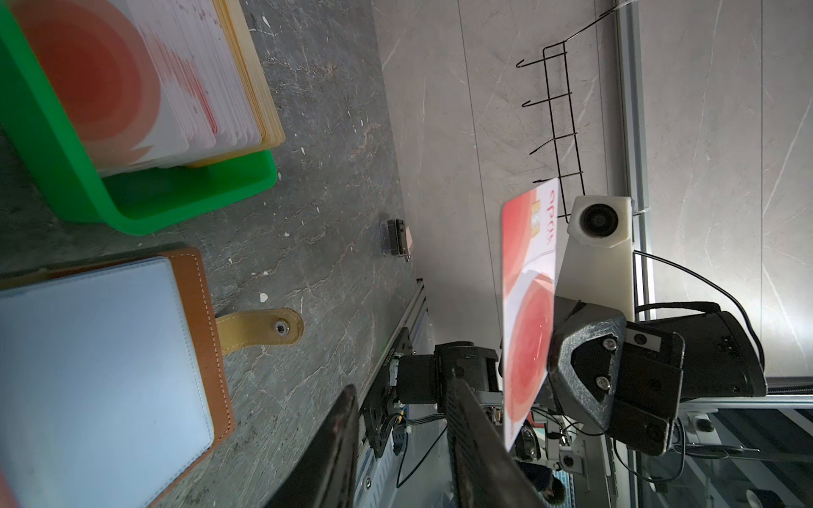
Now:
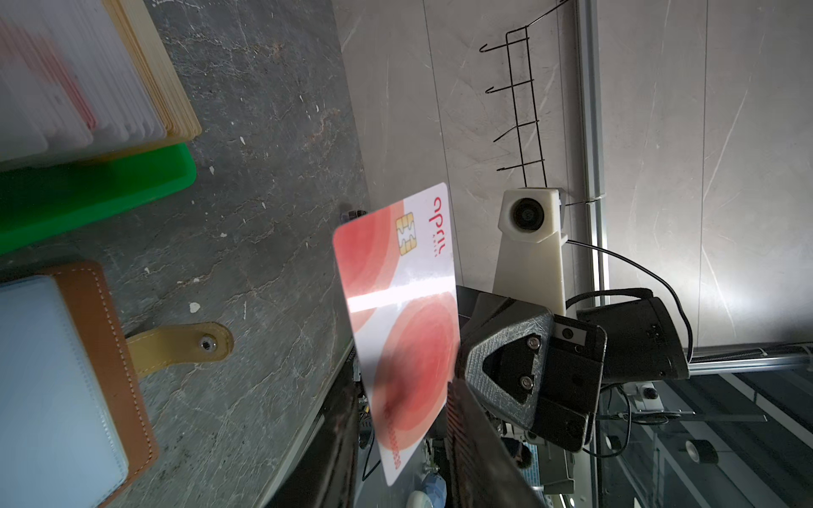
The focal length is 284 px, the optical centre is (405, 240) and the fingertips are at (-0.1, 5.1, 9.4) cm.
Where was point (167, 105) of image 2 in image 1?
[262, 116]
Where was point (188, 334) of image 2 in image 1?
[265, 318]
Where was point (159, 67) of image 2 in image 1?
[258, 84]
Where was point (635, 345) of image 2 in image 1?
[705, 358]
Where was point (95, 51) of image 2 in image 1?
[219, 72]
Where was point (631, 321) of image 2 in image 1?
[698, 335]
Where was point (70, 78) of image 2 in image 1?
[203, 93]
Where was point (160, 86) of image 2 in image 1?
[258, 100]
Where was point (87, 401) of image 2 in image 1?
[186, 369]
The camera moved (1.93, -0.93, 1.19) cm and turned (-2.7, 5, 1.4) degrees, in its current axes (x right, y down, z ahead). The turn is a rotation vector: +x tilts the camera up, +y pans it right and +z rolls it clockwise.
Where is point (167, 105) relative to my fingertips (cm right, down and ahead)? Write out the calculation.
In image 1: (262, 116)
Lens distortion: small
With the camera's turn undone = (262, 116) rotated by (2.7, -5, -1.4) degrees = (222, 97)
Disparity in x = 222 - 167 = 55 px
Pixels from centre = 222 - 405 = -183 px
Depth = (focal length · move right - pixels from centre · move ahead) / disparity = (284 · 1.93 - (-183) · 1.19) / 55 = (548.12 - (-217.77)) / 55 = 765.89 / 55 = 13.9 cm
Right of the camera ≈ -11.7 cm
Down from the camera ≈ -6.2 cm
From the fingertips = (right, down, depth) - fingertips = (-11.7, -6.2, 13.9) - (-0.1, 5.1, 9.4) = (-11.6, -11.3, 4.5) cm
Between the fingers? no
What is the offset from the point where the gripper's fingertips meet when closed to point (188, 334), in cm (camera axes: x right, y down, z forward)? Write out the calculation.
In image 1: (265, 318)
Lens distortion: small
With the camera's turn undone = (265, 318) rotated by (2.7, -5, -1.4) degrees = (237, 311)
Disparity in x = 237 - 188 = 49 px
Pixels from centre = 237 - 405 = -168 px
Depth = (focal length · move right - pixels from centre · move ahead) / disparity = (284 · 1.93 - (-168) · 1.19) / 49 = (548.12 - (-199.92)) / 49 = 748.04 / 49 = 15.3 cm
Right of the camera ≈ -11.7 cm
Down from the camera ≈ 4.7 cm
From the fingertips = (right, down, depth) - fingertips = (-11.7, 4.7, 15.3) - (-0.1, 5.1, 9.4) = (-11.6, -0.4, 5.9) cm
Between the fingers? no
